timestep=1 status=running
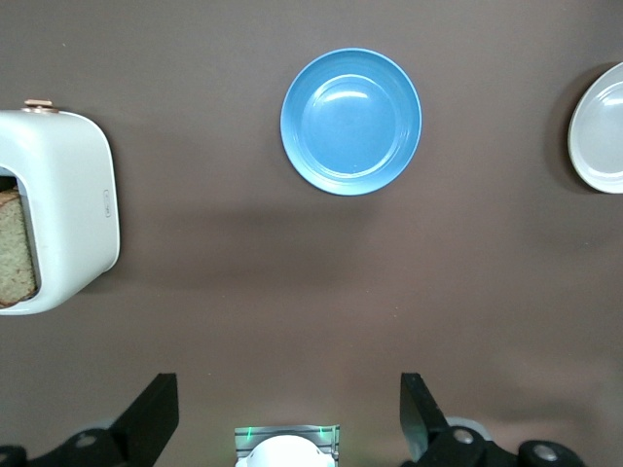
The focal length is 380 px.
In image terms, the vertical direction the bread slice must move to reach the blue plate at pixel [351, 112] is up.
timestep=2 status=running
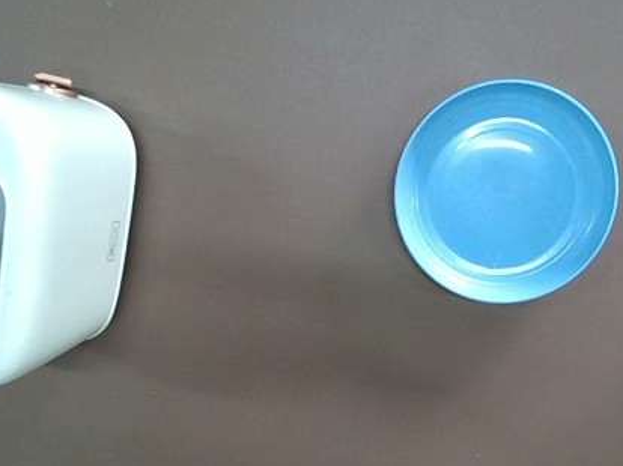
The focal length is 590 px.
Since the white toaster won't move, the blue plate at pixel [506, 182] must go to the left in the image to meet it.
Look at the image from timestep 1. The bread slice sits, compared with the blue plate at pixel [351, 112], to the left in the photo.
